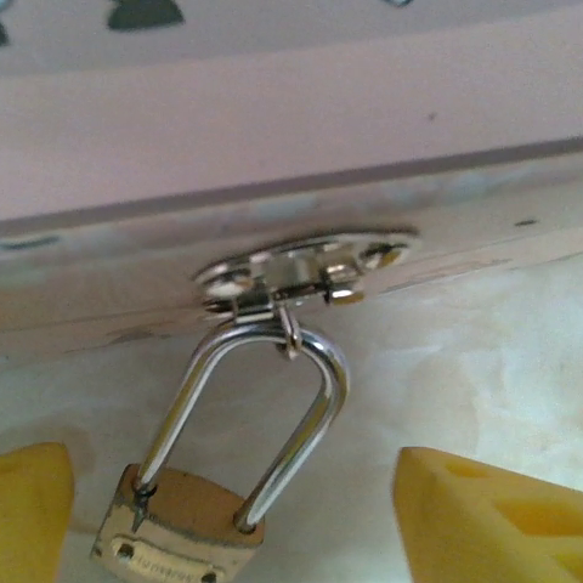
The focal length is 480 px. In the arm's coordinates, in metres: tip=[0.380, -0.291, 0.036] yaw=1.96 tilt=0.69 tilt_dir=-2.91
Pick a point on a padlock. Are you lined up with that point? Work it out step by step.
Padlock: pixel (174, 535)
Where the gripper would land if it went straight down: (220, 457)
Offset right in the image ≈ -0.011 m
Offset up in the image ≈ -0.012 m
Image right, in the arm's axes = (cos(yaw), sin(yaw)) = (cos(1.96), sin(1.96)) = (-0.379, 0.925)
Image up, in the arm's axes = (-sin(yaw), cos(yaw)) = (-0.925, -0.379)
Move = offset right × image right + offset up × image up = -0.011 × (-0.379, 0.925) + (-0.012) × (-0.925, -0.379) = (0.015, -0.006) m
Goal = tip + move = (0.380, -0.291) + (0.015, -0.006) = (0.395, -0.297) m
Length of the move = √(0.015² + (-0.006)²) = 0.016 m
Lined up (within 0.02 m)? 0.016 < 0.02, so yes
